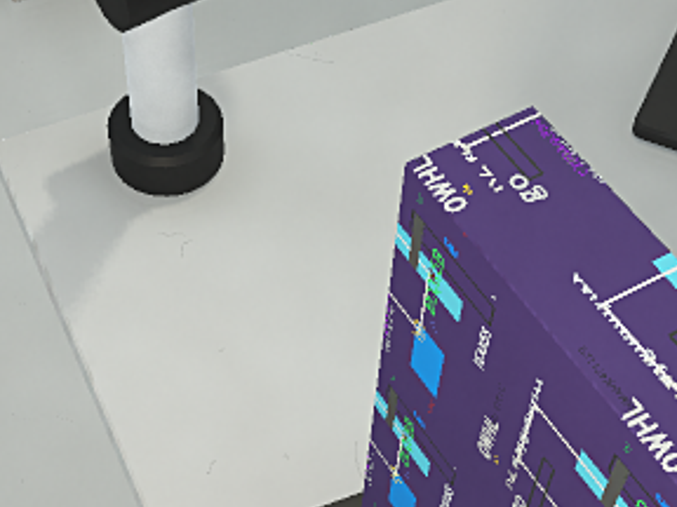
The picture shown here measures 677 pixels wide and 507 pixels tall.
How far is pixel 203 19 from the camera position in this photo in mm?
2238

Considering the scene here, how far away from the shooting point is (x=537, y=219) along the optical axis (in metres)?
0.487

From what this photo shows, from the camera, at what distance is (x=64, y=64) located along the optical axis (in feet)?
7.109

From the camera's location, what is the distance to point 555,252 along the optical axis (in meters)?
0.479

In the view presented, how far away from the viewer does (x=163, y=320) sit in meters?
0.801

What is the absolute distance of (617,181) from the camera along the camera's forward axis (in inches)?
34.62
